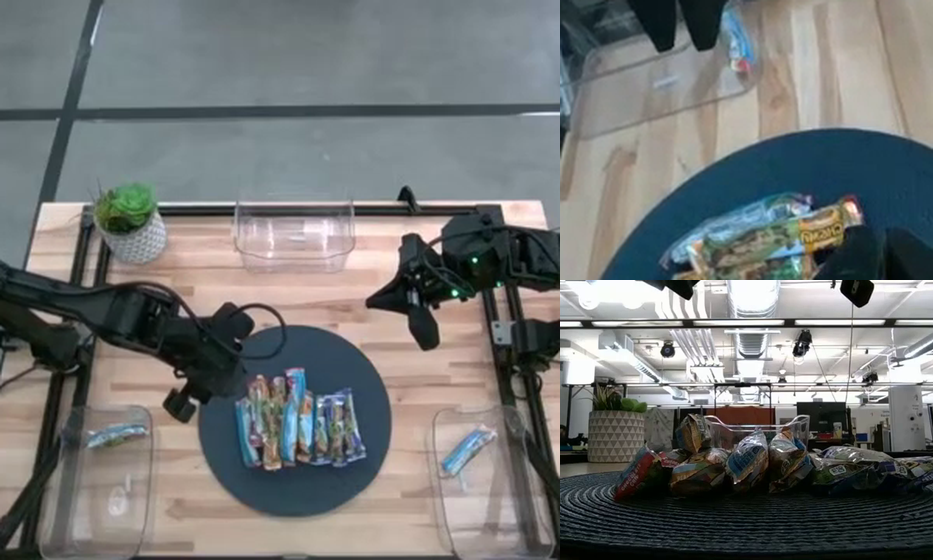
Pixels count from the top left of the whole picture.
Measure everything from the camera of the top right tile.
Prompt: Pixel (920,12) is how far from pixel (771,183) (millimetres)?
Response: 249

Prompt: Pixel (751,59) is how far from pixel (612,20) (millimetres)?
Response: 238

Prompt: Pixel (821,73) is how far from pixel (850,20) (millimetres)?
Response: 82

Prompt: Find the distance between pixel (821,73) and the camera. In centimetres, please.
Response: 58.5

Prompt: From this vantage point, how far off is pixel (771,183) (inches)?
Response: 20.2

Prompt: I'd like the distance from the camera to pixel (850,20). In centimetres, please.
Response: 62.0

